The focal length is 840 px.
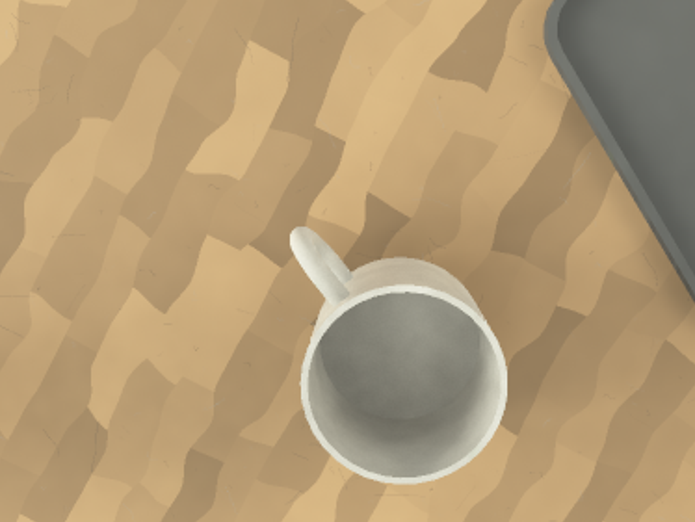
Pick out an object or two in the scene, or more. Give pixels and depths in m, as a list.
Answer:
- mug (398, 366): 0.439 m

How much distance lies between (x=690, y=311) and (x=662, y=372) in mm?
35

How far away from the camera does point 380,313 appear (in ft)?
1.43

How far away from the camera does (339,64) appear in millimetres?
421

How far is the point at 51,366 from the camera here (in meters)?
0.45

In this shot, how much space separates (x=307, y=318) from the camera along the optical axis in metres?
0.44

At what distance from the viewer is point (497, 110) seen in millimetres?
422

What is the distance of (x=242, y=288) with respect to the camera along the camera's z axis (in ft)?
1.44

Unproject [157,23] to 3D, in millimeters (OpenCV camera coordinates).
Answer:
(-94, -117, 422)

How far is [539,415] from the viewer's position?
44.4 cm

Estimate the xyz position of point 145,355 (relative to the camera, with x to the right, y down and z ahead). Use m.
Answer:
(-0.107, 0.051, 0.447)

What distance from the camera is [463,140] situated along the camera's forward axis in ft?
1.39
